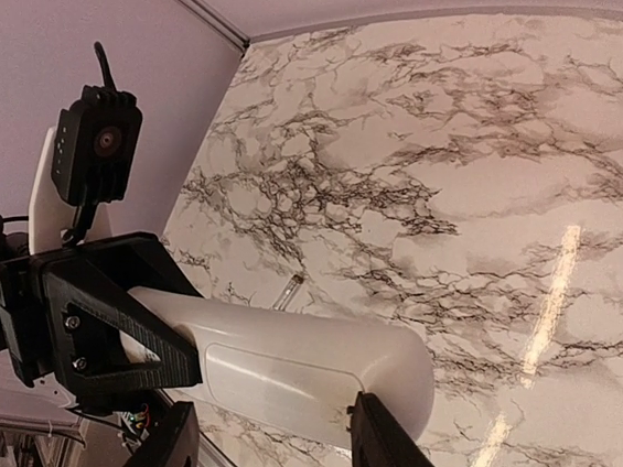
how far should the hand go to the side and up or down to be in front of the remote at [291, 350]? right 0.6cm / up 0.4cm
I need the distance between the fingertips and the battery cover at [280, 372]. 1.8cm
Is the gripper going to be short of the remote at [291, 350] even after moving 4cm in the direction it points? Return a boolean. false
